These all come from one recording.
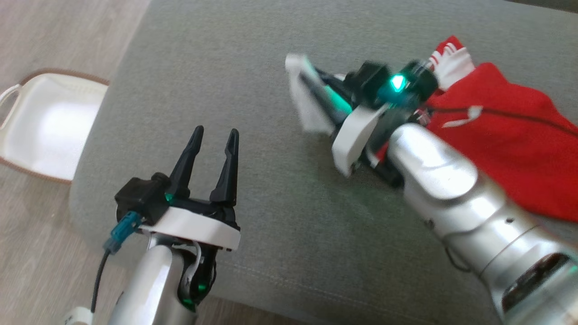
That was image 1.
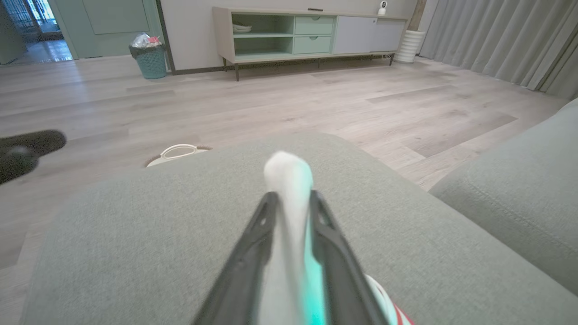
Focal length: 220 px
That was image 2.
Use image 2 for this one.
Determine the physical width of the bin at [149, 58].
about 21cm
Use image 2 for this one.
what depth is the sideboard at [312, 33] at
about 195cm
